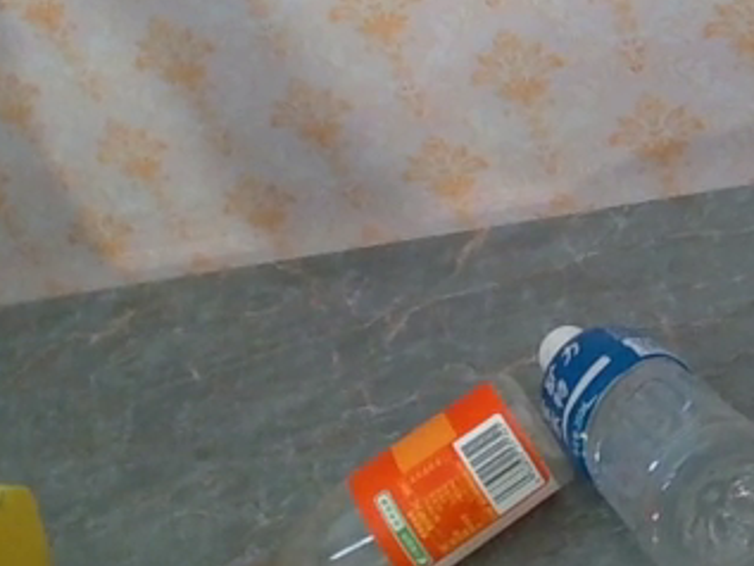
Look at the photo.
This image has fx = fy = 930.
### Is the left half of the image free of the blue label seen at column 595, row 357?
[A] yes [B] no
[A]

### Switching this landscape shot to portrait by rotating it 90 degrees to the right, is the bottle seen at column 700, row 481 above or below the orange label seen at column 462, row 472?
[A] above [B] below
[B]

### To push the orange label seen at column 462, row 472 toward the blue label seen at column 595, row 357, which side of the orange label seen at column 462, row 472 does my hand go on, left or right, from the camera's view?
[A] left [B] right
[A]

### Going from the bottom of the image toward the top, which do you get to later: the blue label seen at column 595, row 357 or the bottle seen at column 700, row 481?
[A] the bottle [B] the blue label
[B]

